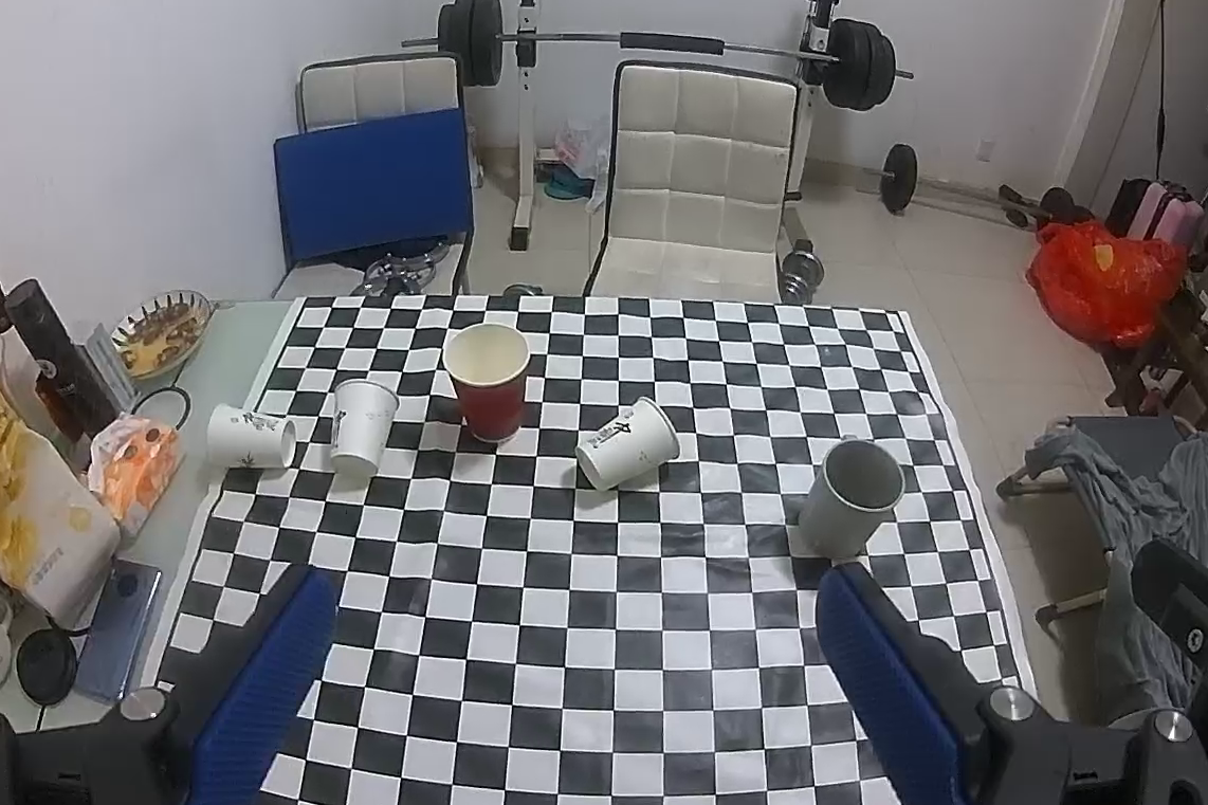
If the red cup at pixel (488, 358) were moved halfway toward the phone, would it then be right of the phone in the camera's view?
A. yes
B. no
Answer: A
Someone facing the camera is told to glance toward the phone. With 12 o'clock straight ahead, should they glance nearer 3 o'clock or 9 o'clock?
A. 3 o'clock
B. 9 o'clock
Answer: A
